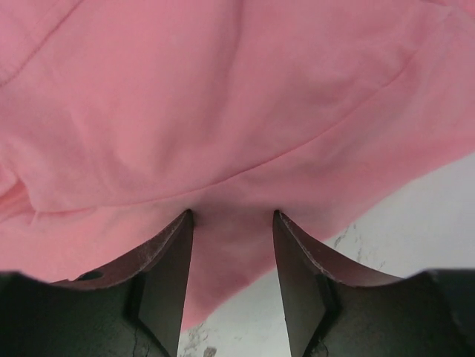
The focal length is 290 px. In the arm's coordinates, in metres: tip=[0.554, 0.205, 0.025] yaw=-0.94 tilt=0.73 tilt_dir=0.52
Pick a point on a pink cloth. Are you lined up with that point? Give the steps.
Pink cloth: at (233, 111)
Going straight down, the gripper lands at: (231, 216)
Error right in the picture ≈ 0.001 m
Error up in the picture ≈ 0.054 m
Picture right, in the arm's axes = (cos(yaw), sin(yaw)) = (cos(-0.94), sin(-0.94)) = (0.590, -0.808)
Picture up, in the arm's axes = (-sin(yaw), cos(yaw)) = (0.808, 0.590)
Move = error right * picture right + error up * picture up = 0.001 * (0.590, -0.808) + 0.054 * (0.808, 0.590) = (0.044, 0.031) m
Target = tip + move = (0.554, 0.205) + (0.044, 0.031) = (0.598, 0.236) m
Distance to move = sqrt(0.044^2 + 0.031^2) = 0.054 m
Lined up (within 0.02 m)? 0.054 >= 0.02, so no
